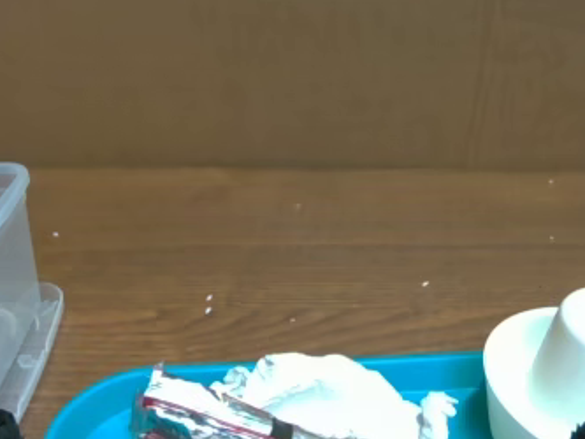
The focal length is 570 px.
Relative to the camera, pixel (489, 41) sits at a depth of 56.4 cm.
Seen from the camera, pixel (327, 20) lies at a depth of 55.4 cm.
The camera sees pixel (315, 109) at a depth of 59.9 cm.
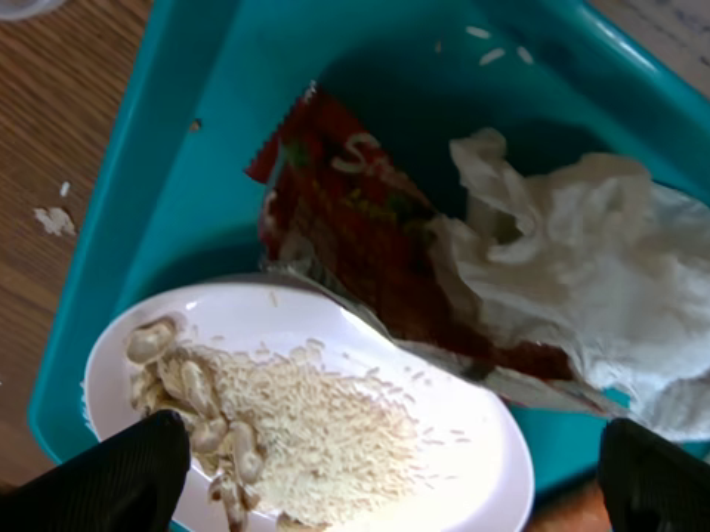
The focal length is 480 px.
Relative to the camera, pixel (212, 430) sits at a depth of 21.1 cm.
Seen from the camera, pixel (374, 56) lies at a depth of 13.1 cm.
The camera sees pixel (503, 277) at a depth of 10.8 cm.
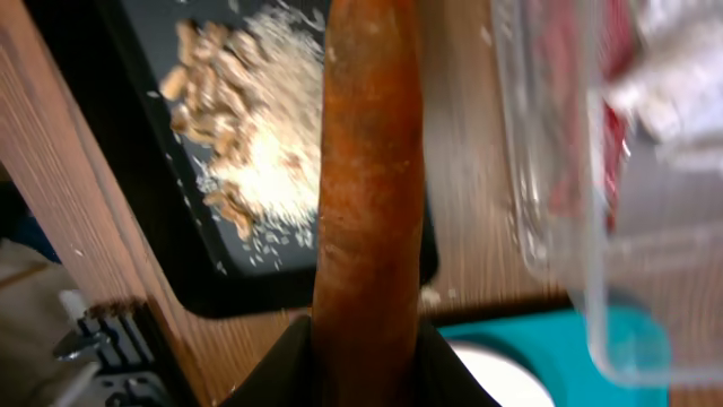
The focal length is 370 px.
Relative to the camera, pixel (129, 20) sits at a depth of 22.5 cm.
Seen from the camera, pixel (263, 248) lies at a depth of 28.1 cm.
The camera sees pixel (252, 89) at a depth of 22.7 cm.
